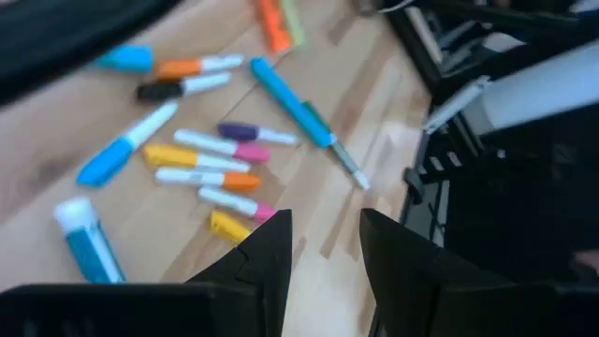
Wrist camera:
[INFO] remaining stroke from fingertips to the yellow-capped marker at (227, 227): 11.5 cm
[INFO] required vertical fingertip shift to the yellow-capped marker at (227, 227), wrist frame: 6.9 cm down
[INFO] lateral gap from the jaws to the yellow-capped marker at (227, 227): 6.9 cm left
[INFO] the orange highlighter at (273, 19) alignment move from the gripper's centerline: 4.1 cm left, 9.9 cm up
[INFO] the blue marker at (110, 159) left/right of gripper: left
